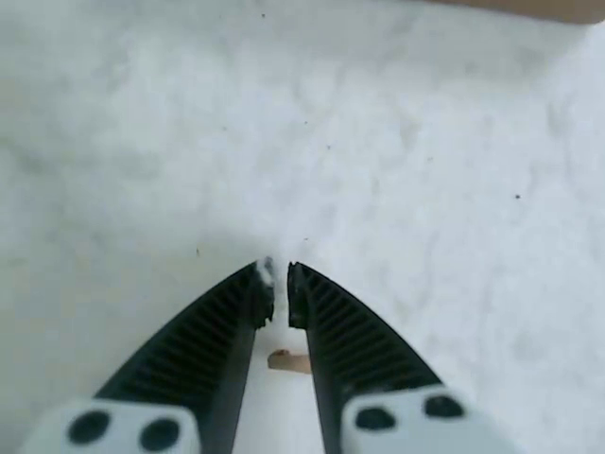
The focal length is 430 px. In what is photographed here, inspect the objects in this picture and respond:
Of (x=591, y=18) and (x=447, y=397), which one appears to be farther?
(x=591, y=18)

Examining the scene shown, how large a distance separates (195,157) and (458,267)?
88mm

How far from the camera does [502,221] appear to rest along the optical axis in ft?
0.431

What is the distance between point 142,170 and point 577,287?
0.138m

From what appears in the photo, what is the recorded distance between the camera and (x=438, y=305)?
5.09 inches

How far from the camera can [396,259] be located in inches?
5.14

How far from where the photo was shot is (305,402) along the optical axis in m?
0.128

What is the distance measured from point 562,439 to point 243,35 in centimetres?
15.6

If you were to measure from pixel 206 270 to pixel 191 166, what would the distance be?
3.2 centimetres

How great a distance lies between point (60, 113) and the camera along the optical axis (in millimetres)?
132

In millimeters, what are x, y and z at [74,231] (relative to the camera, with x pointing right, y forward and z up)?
(-72, 129, -1)

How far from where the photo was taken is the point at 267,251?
130 mm

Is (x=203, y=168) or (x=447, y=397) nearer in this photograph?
(x=447, y=397)

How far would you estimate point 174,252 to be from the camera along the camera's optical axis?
12.9 cm

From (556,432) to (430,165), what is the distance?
0.088 m

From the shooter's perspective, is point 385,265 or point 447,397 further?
point 385,265

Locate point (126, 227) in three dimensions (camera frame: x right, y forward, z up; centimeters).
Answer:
(-5.6, 13.0, 0.0)

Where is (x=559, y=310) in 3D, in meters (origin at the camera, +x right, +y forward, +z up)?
(0.075, 0.130, -0.025)

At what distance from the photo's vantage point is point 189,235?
0.130 m

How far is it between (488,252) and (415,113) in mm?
48

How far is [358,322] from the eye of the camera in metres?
0.106
